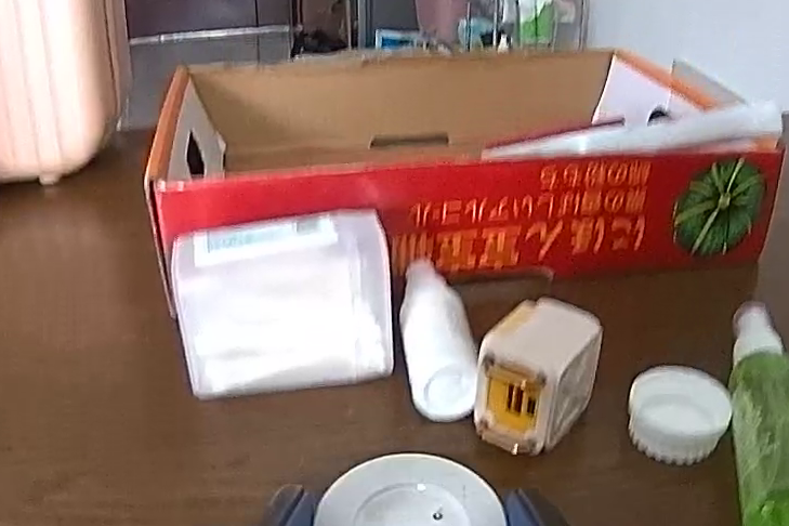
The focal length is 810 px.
Which side of the image would the small white bottle at (435, 350) move toward on its way to the white lid, the left or the right?
Answer: Right
If the white lid were picked up and set down at the cream plug adapter, which way would it have moved across the image: left or right?
Answer: Left
Answer down or up: on screen, which way is the open red cardboard box at (473, 226) from the white lid?
Answer: Up
Judging by the photo, is the cream plug adapter more to the left or more to the right than the green spray bottle at (775, 441)?
Answer: Left
Getting the open red cardboard box at (473, 226) to the white lid means moving it which way on screen, right or left?
Answer: Right
